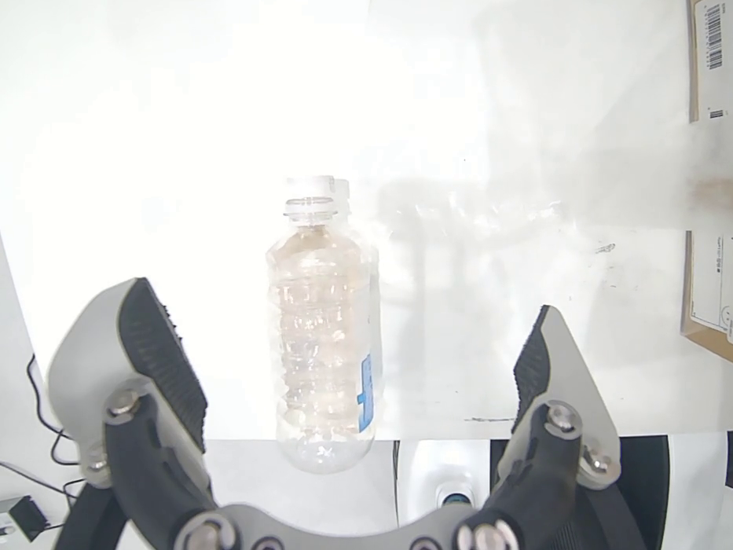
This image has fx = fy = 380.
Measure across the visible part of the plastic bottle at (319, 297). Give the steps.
Real span: about 17.7 cm
Endpoints: (313, 178), (329, 472)
Apparent span = sqrt((329 - 313)^2 + (472 - 178)^2) = 294 px
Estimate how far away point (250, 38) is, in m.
0.226
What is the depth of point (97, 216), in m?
0.260
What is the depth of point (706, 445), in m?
0.597
